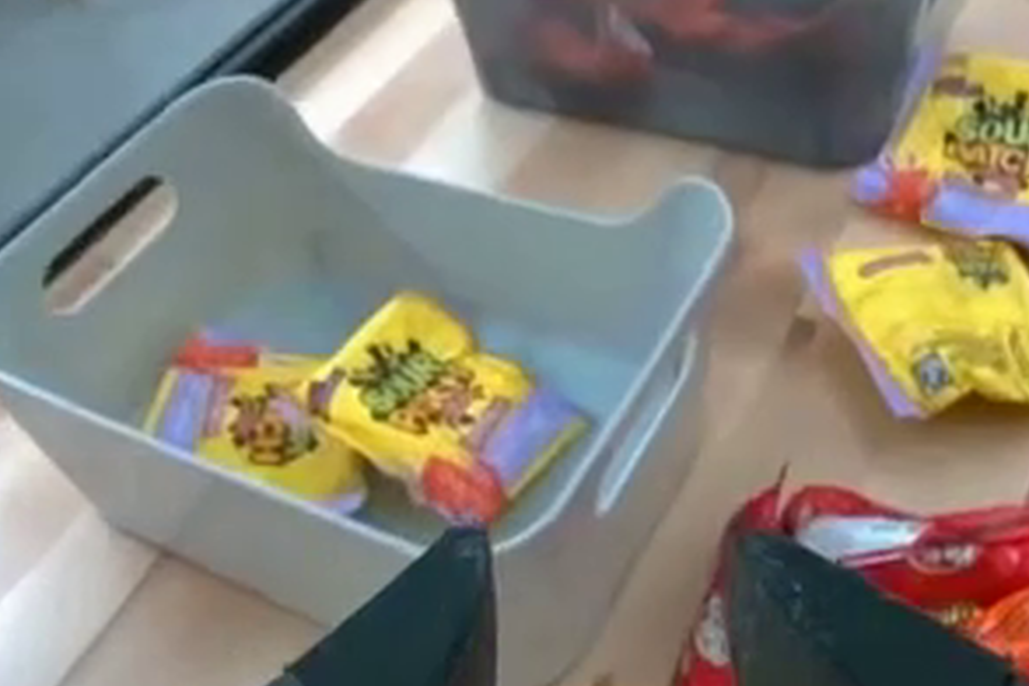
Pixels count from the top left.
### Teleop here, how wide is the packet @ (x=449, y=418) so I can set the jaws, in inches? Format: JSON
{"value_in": 2.9}

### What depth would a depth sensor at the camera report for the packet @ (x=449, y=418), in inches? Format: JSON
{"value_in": 13.4}

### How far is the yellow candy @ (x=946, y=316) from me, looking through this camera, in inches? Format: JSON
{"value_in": 13.6}

